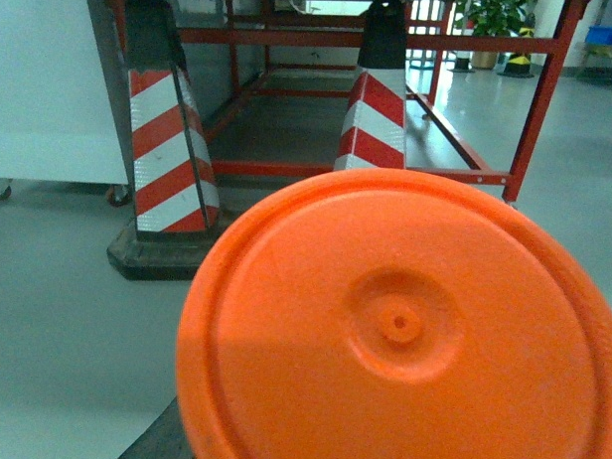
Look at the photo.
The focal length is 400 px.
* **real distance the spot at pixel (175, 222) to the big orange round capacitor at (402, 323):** 104.5 cm
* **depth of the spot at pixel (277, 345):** 8.1 cm
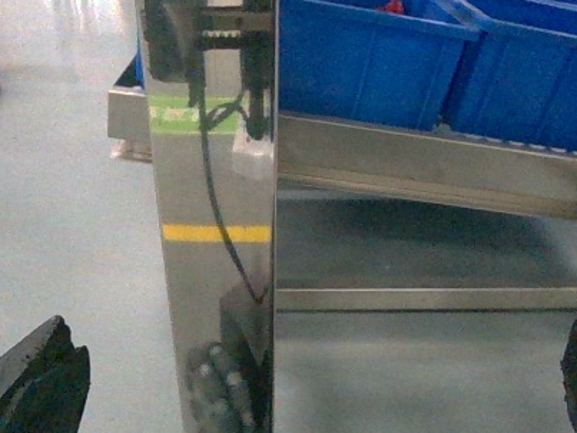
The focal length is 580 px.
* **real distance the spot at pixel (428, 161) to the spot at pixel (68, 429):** 81.6 cm
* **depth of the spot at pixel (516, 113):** 88.2 cm
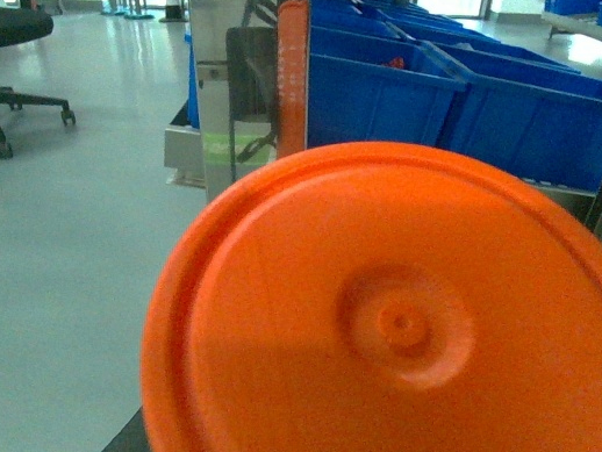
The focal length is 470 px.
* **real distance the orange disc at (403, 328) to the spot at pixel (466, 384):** 1.2 cm
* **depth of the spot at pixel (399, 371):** 7.2 cm
